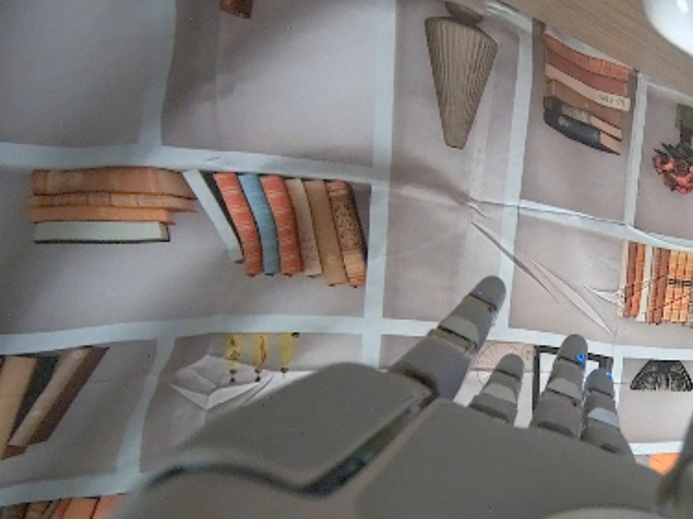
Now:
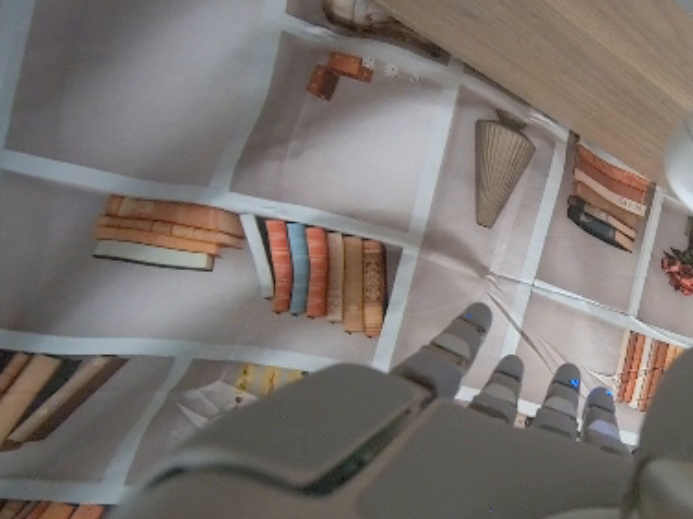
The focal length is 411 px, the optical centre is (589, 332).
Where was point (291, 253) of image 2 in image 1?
[250, 209]
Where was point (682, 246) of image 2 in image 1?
[674, 140]
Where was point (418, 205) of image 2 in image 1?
[378, 133]
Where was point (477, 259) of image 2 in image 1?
[454, 186]
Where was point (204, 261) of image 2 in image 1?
[157, 230]
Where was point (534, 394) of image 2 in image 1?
[533, 322]
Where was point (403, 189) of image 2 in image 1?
[358, 116]
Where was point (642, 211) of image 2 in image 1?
[626, 105]
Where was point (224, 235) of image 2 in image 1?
[171, 198]
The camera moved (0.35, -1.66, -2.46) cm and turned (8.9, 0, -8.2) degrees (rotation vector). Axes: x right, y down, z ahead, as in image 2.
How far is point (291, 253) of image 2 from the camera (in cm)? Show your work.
Match in image 1: (250, 209)
Lens distortion: small, but non-square pixels can throw off triangulation
Estimated depth ≈ 47.0 cm
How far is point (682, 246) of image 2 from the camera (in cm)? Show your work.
Match in image 1: (674, 140)
Lens distortion: small, but non-square pixels can throw off triangulation
Estimated depth ≈ 65.0 cm
